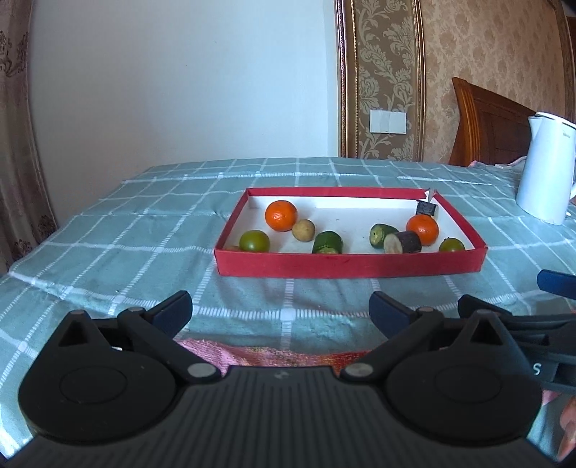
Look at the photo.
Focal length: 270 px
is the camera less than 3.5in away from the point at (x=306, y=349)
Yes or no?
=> no
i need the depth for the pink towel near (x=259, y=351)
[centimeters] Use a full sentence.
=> From the lens, the pink towel near (x=259, y=351) is about 18.7cm away.
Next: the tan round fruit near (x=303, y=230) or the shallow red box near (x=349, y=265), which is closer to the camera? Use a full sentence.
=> Between the tan round fruit near (x=303, y=230) and the shallow red box near (x=349, y=265), the one that comes first in depth is the shallow red box.
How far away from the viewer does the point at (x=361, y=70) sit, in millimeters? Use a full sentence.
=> The point at (x=361, y=70) appears at a camera distance of 826mm.
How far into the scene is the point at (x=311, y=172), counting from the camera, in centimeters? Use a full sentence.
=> The point at (x=311, y=172) sits 60.3cm from the camera.
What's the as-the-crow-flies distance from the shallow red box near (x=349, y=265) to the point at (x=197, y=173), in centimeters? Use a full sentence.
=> The actual distance between the shallow red box near (x=349, y=265) and the point at (x=197, y=173) is close to 52.2cm.
